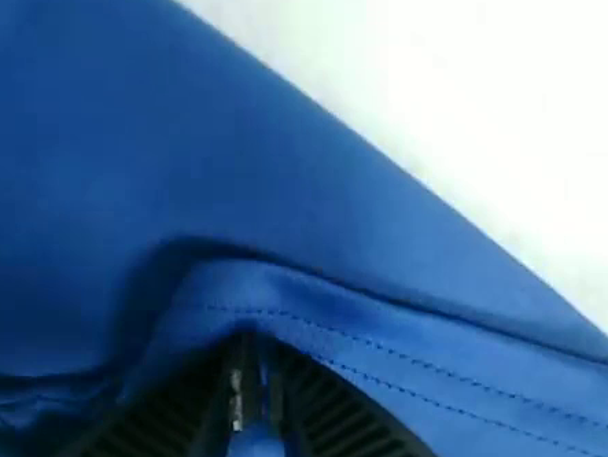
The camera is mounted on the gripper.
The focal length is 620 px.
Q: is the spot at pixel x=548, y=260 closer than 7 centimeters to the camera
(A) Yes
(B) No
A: B
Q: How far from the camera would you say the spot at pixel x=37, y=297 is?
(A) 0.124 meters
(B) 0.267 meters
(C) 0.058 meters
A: A
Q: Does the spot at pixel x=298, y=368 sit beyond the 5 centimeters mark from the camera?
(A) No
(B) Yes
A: B
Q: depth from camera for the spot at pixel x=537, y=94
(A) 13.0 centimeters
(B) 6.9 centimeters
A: A
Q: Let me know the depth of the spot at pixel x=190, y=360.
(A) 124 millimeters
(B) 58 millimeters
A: A
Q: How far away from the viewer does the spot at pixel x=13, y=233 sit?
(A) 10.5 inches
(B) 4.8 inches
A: B
